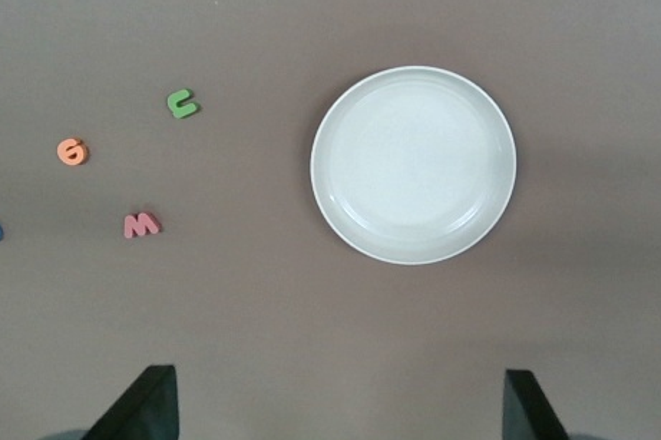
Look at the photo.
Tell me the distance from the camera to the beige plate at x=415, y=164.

The beige plate at x=415, y=164 is at a depth of 55.6 centimetres.

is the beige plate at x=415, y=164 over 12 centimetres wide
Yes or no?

Yes

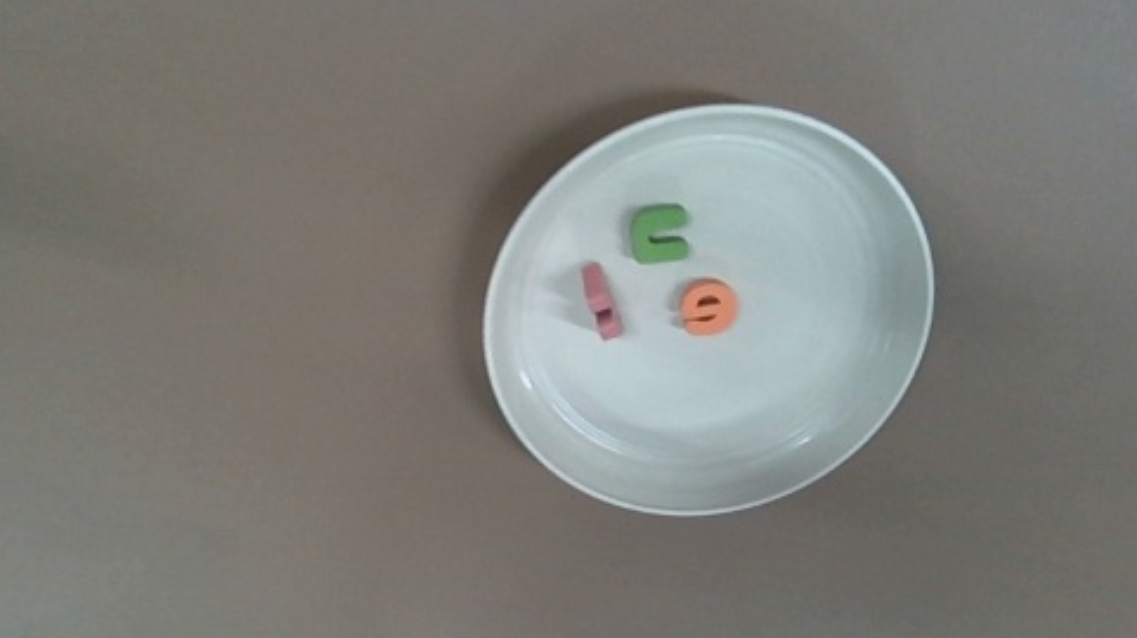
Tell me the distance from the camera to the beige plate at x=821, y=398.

The beige plate at x=821, y=398 is at a depth of 44.4 centimetres.

